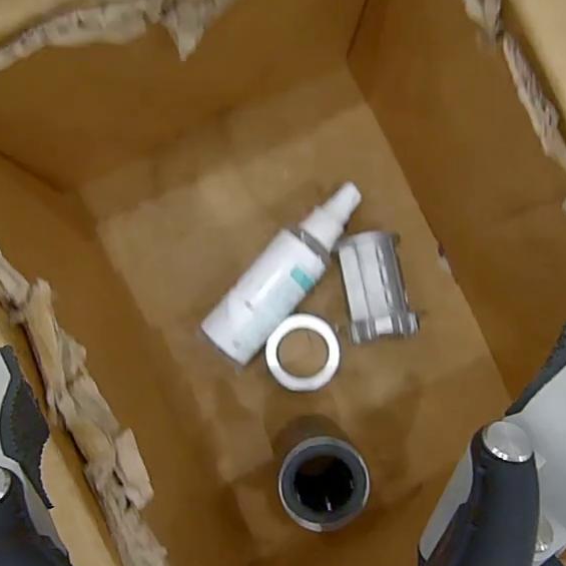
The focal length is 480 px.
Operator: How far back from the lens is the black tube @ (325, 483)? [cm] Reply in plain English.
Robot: Measured from the camera, the black tube @ (325, 483) is 29.0 cm away.
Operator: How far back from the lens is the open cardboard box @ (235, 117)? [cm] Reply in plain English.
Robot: Measured from the camera, the open cardboard box @ (235, 117) is 33.4 cm away.
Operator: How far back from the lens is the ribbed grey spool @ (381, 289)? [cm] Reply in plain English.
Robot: Measured from the camera, the ribbed grey spool @ (381, 289) is 29.7 cm away.
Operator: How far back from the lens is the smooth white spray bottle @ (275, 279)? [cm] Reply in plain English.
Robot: Measured from the camera, the smooth white spray bottle @ (275, 279) is 30.3 cm away.
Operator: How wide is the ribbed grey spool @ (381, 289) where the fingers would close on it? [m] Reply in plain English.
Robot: The physical width of the ribbed grey spool @ (381, 289) comes out to 0.038 m.
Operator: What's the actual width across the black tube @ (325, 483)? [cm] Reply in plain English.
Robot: The span of the black tube @ (325, 483) from edge to edge is 5.1 cm.
